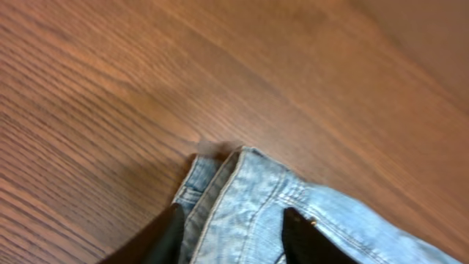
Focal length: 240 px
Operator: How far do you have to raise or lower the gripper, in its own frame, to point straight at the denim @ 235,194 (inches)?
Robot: 3.1 down
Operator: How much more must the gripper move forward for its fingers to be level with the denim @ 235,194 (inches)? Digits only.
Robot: 4.1
